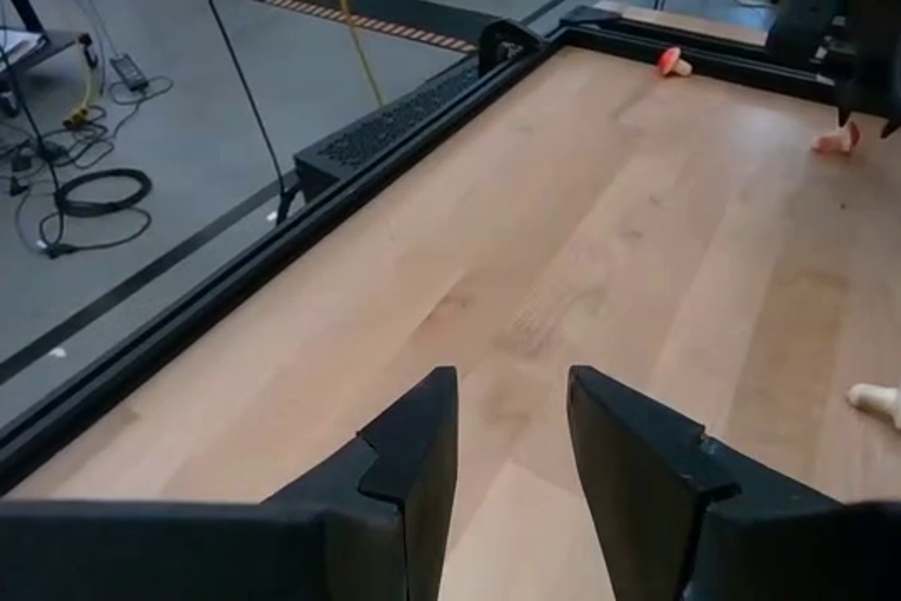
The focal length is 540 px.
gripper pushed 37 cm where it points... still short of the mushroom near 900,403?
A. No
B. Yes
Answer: A. No
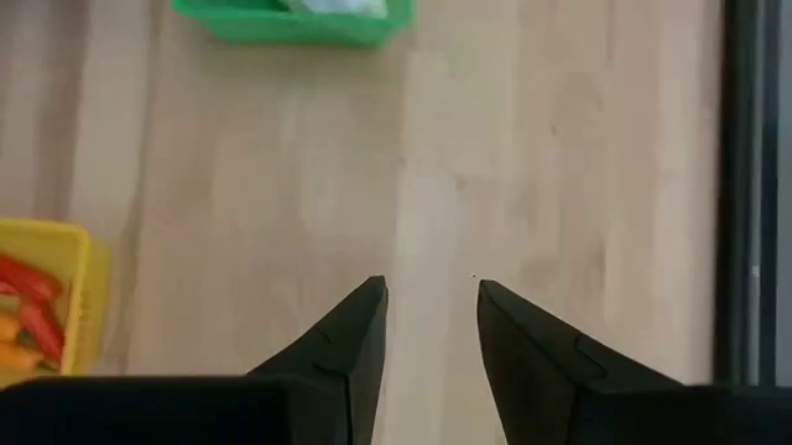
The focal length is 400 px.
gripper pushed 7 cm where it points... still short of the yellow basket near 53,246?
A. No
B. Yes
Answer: B. Yes
